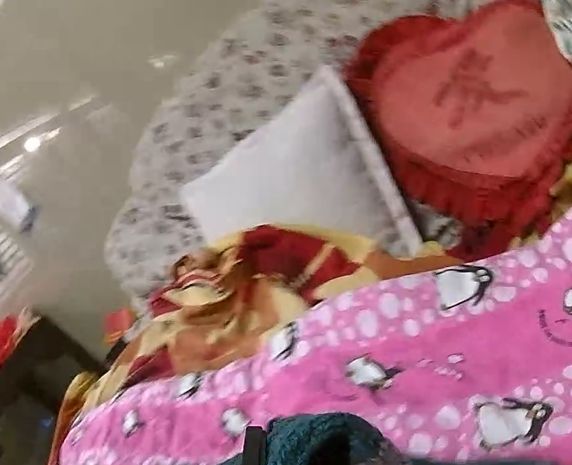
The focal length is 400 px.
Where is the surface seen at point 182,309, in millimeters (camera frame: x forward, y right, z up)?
(722, -194, -139)

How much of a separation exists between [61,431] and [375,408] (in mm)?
831

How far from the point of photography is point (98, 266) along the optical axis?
1495mm

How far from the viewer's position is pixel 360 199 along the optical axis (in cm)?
61.7

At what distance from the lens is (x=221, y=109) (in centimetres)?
78.1

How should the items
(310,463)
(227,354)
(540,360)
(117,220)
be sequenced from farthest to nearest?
(117,220), (227,354), (540,360), (310,463)

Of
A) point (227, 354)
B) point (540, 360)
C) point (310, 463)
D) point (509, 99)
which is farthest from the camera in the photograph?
point (227, 354)

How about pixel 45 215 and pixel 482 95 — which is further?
pixel 45 215

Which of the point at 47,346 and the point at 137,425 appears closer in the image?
the point at 137,425

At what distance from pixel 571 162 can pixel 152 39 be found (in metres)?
0.974

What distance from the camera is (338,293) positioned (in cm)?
38.4

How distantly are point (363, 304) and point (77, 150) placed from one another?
47.20 inches

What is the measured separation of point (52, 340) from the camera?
1.725m

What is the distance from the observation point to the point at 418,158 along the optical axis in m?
0.584

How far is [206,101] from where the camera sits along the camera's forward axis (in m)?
0.790

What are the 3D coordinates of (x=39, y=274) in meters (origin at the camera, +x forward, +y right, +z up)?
(1.600, -1.130, -0.135)

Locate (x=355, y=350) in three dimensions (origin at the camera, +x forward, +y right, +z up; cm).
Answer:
(33.2, 6.1, -10.0)

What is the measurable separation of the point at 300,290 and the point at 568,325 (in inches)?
14.04

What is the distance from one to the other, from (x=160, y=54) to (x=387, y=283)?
3.000 feet

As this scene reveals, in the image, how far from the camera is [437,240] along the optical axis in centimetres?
61.0

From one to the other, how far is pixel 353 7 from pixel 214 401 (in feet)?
2.193

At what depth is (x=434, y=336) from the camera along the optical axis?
29.5 cm

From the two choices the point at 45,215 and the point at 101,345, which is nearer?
the point at 45,215
